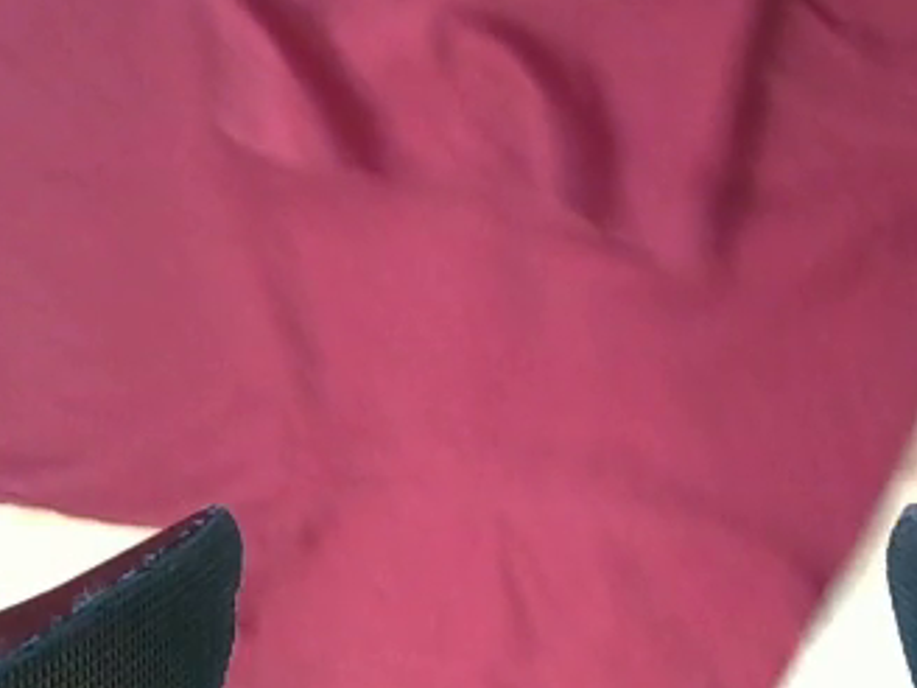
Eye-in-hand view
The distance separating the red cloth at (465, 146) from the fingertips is 0.214 m.
